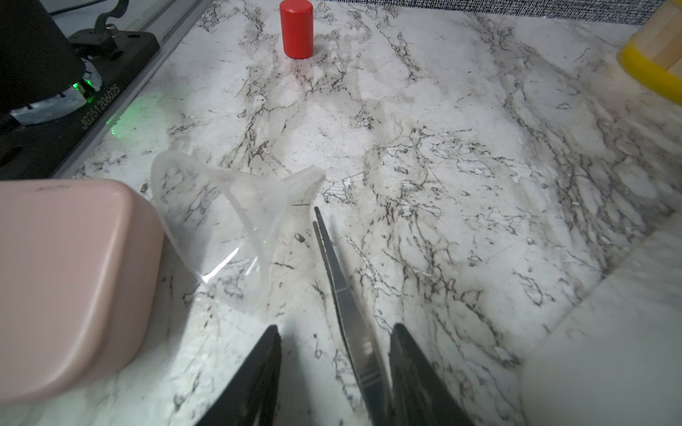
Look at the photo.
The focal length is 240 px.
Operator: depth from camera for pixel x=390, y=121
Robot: ~7.3 in
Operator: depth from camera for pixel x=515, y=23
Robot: ~12.4 in
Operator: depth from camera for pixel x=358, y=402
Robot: ~3.5 in
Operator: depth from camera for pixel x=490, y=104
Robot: ~8.2 in
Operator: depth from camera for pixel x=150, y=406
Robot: ~3.4 in
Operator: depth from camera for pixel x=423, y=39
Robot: ~10.7 in
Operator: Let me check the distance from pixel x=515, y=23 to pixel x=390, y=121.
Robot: ~11.4 in
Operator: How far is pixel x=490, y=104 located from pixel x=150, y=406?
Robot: ~11.0 in
